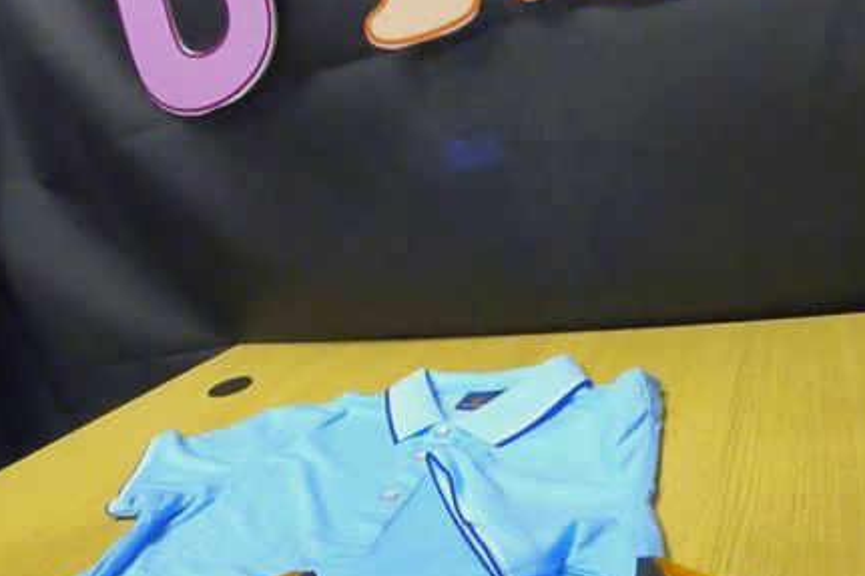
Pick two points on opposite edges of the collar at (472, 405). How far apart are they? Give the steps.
True size ≈ 14.4 cm
Edge pixels: (388, 414), (569, 396)
Apparent size = √((569 − 388)² + (414 − 396)²) = 182 px
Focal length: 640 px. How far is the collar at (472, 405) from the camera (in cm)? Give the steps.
Distance = focal length × true size ÷ apparent size = 640 × 14.4 ÷ 182 = 50.6 cm
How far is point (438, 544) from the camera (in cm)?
34.0
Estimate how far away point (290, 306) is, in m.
0.754
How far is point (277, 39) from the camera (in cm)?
61.2
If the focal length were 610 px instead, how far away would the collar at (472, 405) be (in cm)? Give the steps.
Distance = focal length × true size ÷ apparent size = 610 × 14.4 ÷ 182 = 48.3 cm
